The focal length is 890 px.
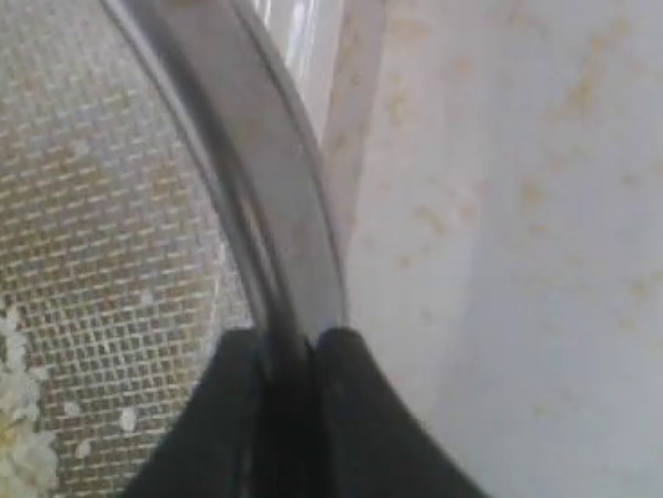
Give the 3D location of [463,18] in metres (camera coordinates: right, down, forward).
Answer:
(0.026, -0.044, 0.171)

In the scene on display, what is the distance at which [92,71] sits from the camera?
138 mm

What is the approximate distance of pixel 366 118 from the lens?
17.9cm

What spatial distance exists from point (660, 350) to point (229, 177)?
12.2 centimetres

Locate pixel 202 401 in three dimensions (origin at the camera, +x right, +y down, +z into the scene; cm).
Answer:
(-1.4, 1.7, 9.8)

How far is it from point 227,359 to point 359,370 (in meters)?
0.016

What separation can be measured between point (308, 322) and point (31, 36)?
0.233 feet

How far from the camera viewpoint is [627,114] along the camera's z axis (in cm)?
17.2

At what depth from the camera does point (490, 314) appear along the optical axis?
0.188 meters

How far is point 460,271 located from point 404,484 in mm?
108

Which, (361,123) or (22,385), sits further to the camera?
(361,123)

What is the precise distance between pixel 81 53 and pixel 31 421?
0.066 meters

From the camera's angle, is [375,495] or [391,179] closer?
[375,495]

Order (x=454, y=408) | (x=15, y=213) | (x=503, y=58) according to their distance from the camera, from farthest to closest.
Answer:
(x=454, y=408)
(x=503, y=58)
(x=15, y=213)

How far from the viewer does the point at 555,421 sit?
19.4 centimetres

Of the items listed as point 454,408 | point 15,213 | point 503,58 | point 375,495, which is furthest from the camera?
point 454,408

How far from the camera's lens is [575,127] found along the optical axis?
0.174m

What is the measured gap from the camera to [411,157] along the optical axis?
18.0 cm

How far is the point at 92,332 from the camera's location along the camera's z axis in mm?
153

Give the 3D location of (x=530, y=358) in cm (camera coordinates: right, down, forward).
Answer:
(4.1, 2.2, 19.0)

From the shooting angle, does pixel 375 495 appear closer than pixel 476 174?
Yes

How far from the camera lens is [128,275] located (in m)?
0.148

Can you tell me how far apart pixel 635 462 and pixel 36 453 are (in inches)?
4.71
